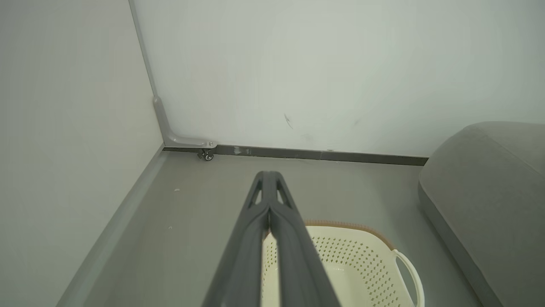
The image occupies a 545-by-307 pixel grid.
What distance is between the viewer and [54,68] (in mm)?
396

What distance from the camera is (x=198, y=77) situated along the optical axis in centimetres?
74.8

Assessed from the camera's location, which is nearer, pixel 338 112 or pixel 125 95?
pixel 125 95

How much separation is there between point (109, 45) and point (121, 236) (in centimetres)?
53.4

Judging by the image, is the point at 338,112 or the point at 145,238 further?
the point at 338,112

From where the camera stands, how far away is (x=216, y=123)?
2.805 feet

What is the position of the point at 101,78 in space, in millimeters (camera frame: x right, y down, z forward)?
(-427, -175, 522)

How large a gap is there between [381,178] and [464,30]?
0.56 m

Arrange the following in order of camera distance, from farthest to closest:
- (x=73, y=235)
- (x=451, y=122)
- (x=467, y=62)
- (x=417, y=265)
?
(x=451, y=122) > (x=467, y=62) > (x=417, y=265) > (x=73, y=235)

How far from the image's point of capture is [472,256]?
47.4 cm

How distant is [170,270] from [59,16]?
0.62 metres

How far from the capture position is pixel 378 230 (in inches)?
25.87

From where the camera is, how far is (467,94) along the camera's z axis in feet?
2.46

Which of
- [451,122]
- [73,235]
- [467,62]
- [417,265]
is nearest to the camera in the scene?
[73,235]

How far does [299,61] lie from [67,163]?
68.1cm

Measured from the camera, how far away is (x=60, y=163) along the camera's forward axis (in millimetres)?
419

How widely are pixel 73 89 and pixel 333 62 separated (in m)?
0.71

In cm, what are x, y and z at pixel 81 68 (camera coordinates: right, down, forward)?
(-42.6, -17.8, 45.9)

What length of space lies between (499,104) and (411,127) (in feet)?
1.09

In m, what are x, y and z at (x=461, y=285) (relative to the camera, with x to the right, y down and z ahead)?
(0.510, 0.367, 0.526)

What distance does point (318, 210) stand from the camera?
70.7 cm

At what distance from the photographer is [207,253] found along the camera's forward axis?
0.58m

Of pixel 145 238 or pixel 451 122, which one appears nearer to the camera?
pixel 145 238
